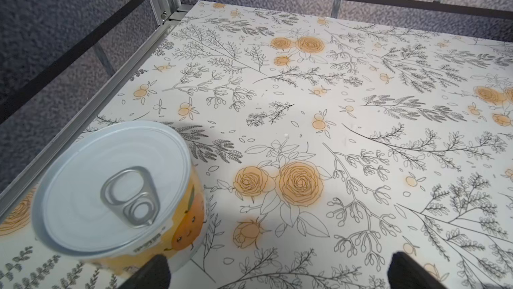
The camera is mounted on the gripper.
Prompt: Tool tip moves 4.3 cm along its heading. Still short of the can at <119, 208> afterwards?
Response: No.

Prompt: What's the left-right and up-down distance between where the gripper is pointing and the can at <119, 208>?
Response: Adjust 7.8 cm left and 0.6 cm up.

